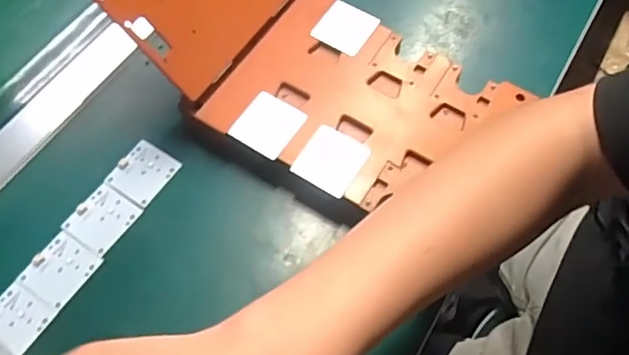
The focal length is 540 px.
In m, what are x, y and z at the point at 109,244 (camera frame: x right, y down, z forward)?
(-0.159, 0.051, 0.425)

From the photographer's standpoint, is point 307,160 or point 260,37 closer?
point 307,160

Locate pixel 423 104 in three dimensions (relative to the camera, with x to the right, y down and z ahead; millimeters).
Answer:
(90, -60, 438)

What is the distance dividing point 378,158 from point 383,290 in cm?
18.5

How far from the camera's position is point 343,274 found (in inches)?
10.16

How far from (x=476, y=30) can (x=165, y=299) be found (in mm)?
372

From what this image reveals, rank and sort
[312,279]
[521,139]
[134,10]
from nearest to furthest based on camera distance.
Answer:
[312,279] → [521,139] → [134,10]

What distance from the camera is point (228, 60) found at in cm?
44.1

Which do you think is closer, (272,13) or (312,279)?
(312,279)

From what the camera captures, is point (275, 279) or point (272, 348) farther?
point (275, 279)

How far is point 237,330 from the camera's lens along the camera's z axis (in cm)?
23.7

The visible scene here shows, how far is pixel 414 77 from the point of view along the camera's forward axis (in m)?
0.45

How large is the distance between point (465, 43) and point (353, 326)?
1.167ft

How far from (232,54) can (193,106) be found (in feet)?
0.18

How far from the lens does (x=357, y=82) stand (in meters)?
0.45

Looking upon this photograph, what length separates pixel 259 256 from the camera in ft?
1.41

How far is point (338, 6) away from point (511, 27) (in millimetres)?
176

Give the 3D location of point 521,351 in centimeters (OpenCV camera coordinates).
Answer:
(18.4, 15.4, 47.5)

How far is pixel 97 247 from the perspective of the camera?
423 millimetres

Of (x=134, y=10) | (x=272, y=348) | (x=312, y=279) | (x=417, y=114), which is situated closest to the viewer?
(x=272, y=348)

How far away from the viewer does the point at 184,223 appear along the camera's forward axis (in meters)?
0.44

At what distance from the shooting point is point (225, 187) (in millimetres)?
449

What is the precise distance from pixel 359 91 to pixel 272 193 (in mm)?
111
